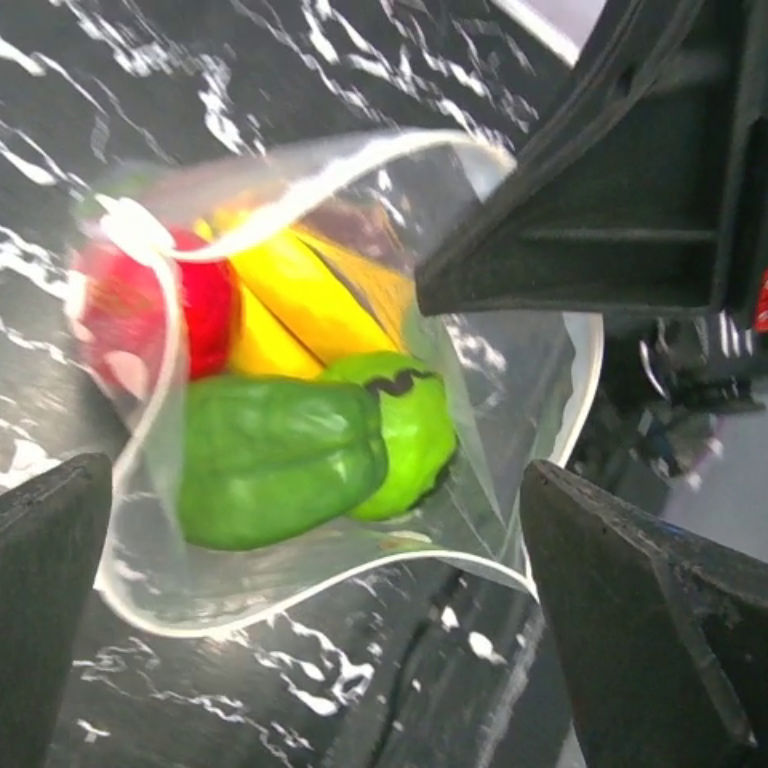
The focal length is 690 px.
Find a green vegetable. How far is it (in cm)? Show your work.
Position in the image: (389, 375)
Endpoints: (375, 354), (411, 507)
Apparent size = √((411 - 375)² + (507 - 354)²) = 157 px
True size ≈ 7.2 cm
Depth = focal length · true size / apparent size = 690 · 7.2 / 157 = 31.6 cm
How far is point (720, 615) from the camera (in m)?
0.076
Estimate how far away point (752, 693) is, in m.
0.070
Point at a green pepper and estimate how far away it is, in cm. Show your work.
Position in the image: (287, 455)
Endpoints: (184, 460), (386, 468)
Apparent size = √((386 - 184)² + (468 - 460)²) = 202 px
True size ≈ 7.6 cm
Depth = focal length · true size / apparent size = 690 · 7.6 / 202 = 26.0 cm
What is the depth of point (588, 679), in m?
0.113
